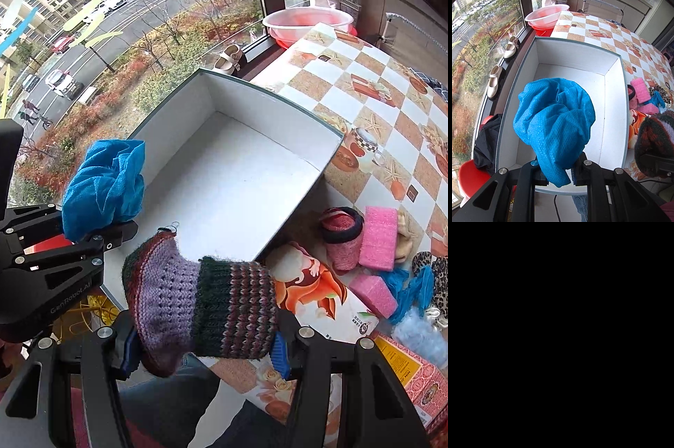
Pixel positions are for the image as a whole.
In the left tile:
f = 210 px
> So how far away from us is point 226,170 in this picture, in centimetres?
30.1cm.
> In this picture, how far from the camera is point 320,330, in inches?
7.1in.
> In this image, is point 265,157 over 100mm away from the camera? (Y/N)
Y.
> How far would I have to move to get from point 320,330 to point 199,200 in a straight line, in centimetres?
22.7cm.
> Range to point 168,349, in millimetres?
80mm.
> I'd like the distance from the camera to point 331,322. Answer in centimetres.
17.9cm.
